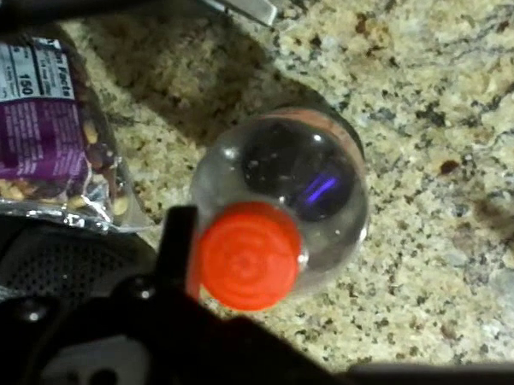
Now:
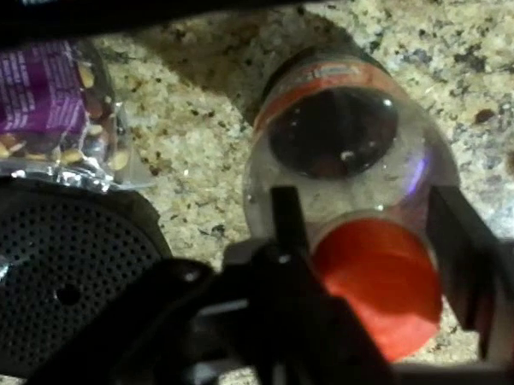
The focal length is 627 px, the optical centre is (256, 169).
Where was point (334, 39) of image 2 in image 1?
[307, 99]
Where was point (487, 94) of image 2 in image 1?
[449, 146]
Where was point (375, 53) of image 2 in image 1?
[344, 112]
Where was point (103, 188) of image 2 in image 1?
[103, 229]
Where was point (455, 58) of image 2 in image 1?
[416, 114]
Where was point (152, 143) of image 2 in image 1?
[155, 195]
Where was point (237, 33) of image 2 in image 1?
[224, 98]
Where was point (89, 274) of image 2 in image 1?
hidden
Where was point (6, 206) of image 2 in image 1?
[28, 247]
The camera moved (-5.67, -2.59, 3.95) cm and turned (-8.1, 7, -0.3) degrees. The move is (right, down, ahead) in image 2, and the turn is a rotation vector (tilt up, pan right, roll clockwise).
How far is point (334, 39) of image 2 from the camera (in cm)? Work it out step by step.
Match in image 1: (307, 99)
Lens distortion: small
With the camera's turn undone = (307, 99) rotated by (8.1, -7, 0.3) degrees = (231, 7)
Disparity in x = 231 - 334 = -103 px
Pixels from centre = 231 - 256 = -25 px
Depth = (focal length · move right - pixels from centre · move ahead) / disparity = (627 · (-5.67) - (-25) · 3.95) / (-103) = (-3555.09 - (-98.75)) / (-103) = -3456.34 / (-103) = 33.6 cm
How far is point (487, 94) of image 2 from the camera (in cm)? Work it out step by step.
Match in image 1: (449, 146)
Lens distortion: small
With the camera's turn undone = (449, 146) rotated by (8.1, -7, 0.3) degrees = (370, 59)
Disparity in x = 370 - 487 = -117 px
Pixels from centre = 370 - 256 = 114 px
Depth = (focal length · move right - pixels from centre · move ahead) / disparity = (627 · (-5.67) - 114 · 3.95) / (-117) = (-3555.09 - 450.3) / (-117) = -4005.39 / (-117) = 34.2 cm
